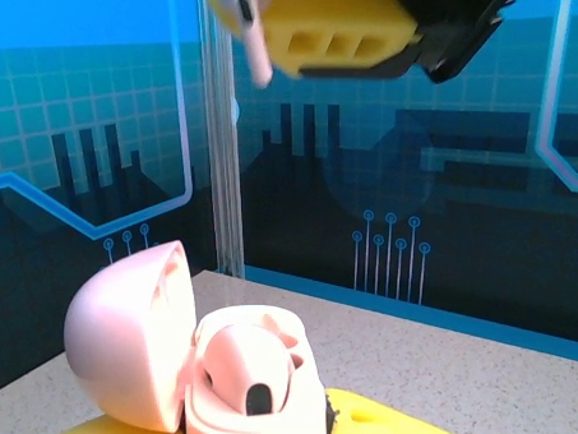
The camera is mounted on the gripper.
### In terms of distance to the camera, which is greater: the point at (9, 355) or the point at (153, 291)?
the point at (9, 355)

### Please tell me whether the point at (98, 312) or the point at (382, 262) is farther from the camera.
the point at (382, 262)

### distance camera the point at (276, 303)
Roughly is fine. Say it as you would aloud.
eighty centimetres

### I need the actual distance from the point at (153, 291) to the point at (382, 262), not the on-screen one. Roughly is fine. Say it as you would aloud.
seventy-seven centimetres

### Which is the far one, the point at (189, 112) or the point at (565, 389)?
the point at (189, 112)

